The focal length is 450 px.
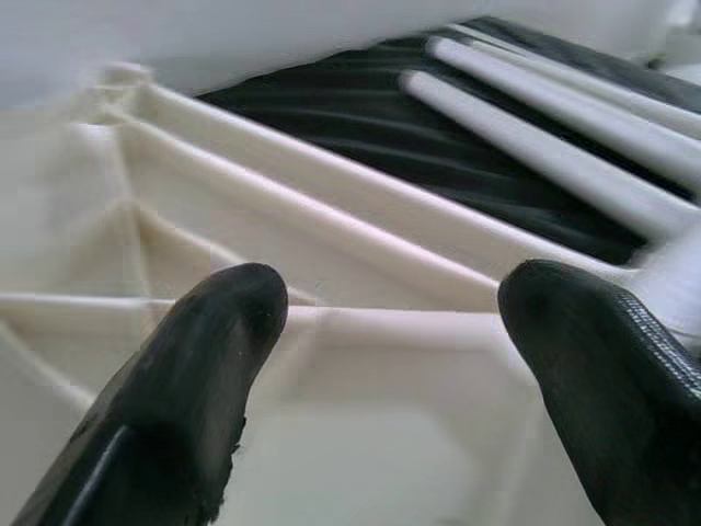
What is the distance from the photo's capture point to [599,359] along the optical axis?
6.6 centimetres

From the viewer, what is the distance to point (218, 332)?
68 millimetres

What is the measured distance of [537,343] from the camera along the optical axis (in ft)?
0.282

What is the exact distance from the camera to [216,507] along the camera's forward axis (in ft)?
0.226

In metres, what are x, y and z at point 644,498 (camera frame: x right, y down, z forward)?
(0.041, 0.033, 0.061)

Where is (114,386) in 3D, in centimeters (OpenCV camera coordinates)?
(-3.3, 1.7, 6.0)

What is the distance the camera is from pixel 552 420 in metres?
0.085

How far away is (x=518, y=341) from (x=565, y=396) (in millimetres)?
22

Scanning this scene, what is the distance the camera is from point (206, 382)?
61 mm

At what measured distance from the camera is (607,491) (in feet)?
0.219

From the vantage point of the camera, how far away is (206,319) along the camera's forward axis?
0.068 metres

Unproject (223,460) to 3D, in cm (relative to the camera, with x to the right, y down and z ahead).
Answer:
(-2.1, 3.1, 6.9)

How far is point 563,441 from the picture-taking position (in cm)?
8.0

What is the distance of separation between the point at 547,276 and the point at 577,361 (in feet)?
0.066
